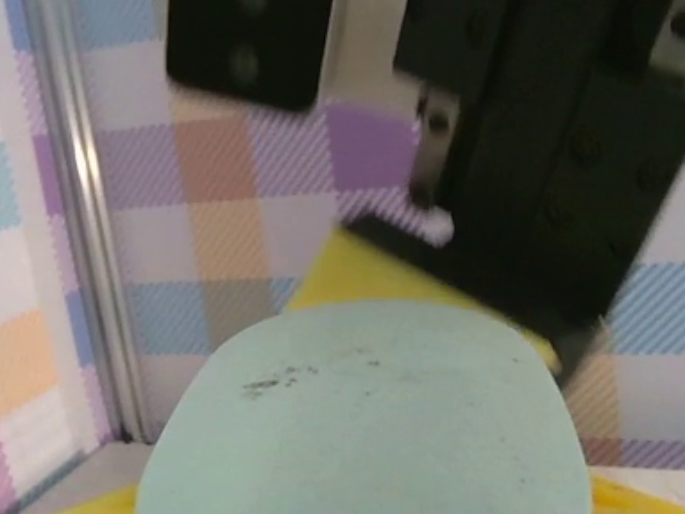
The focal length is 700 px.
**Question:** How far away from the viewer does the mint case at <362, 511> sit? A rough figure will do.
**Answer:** Approximately 55 millimeters.

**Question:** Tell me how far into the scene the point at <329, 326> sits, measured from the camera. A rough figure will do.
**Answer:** Approximately 82 millimeters.

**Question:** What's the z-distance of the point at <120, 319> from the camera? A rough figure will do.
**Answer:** Approximately 826 millimeters.

